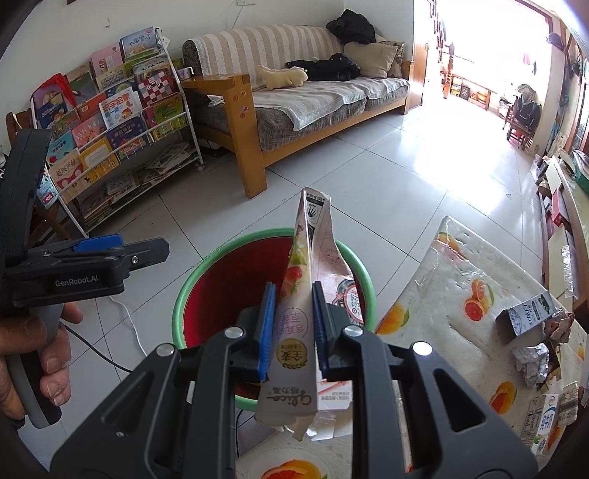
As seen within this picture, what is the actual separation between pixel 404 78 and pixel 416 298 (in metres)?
2.240

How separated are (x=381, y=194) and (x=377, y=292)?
1.802ft

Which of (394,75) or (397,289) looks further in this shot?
(394,75)

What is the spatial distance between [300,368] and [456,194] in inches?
55.20

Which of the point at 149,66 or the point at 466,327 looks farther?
the point at 149,66

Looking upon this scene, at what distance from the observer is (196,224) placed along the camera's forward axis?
3.327 feet

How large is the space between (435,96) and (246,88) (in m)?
3.290

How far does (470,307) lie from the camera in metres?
0.250

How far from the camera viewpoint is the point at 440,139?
152.2 centimetres

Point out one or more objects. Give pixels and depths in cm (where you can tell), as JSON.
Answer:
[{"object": "grey milk carton", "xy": [528, 317]}, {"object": "flattened pink strawberry snack box", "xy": [295, 332], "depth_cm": 9.7}, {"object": "fruit-print cloth", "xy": [461, 266], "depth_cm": 29.6}, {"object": "small carton", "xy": [550, 410]}]

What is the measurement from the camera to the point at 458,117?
200.2 cm

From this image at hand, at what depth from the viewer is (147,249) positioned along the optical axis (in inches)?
5.30

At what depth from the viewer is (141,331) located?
67.7 cm

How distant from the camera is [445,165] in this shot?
4.153 ft

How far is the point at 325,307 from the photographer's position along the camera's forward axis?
0.095 metres

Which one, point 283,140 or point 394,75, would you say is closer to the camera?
point 283,140

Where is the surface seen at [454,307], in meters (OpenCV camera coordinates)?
(0.227, 0.100, 0.255)

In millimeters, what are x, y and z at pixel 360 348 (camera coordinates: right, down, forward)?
(23, 37, 69)
